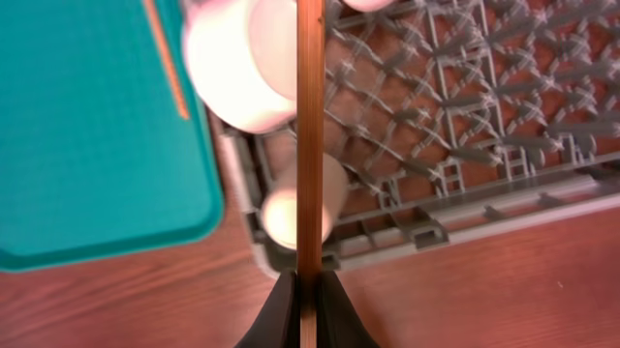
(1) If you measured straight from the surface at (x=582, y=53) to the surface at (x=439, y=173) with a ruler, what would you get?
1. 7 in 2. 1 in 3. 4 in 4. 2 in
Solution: 1
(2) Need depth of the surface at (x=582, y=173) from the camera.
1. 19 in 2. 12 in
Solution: 2
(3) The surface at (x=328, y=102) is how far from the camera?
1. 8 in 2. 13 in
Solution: 2
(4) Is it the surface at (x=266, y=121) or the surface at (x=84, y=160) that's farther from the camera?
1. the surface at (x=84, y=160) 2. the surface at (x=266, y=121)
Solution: 1
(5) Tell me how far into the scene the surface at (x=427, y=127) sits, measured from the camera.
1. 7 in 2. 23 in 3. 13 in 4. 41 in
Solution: 3
